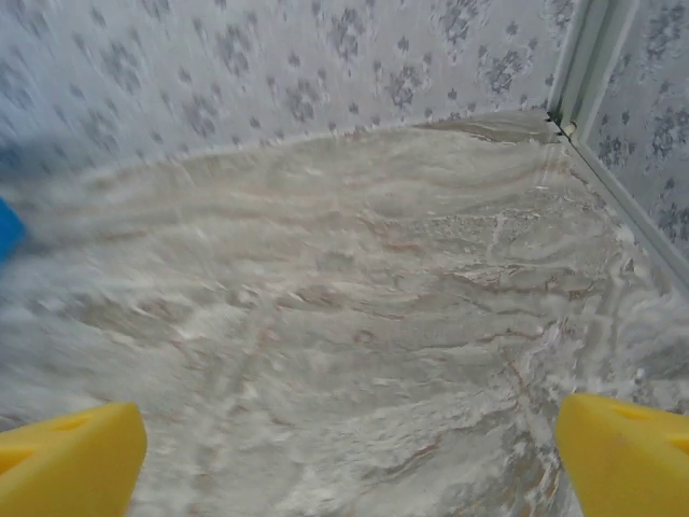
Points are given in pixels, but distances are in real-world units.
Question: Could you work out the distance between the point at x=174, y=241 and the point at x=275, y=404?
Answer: 7.6 in.

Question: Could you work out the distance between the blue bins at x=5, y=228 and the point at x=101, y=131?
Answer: 5.7 in.

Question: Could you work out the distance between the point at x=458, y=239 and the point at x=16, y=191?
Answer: 19.1 in.

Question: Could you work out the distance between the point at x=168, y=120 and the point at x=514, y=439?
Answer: 18.0 in.

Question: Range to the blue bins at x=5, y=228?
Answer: 15.7 in.

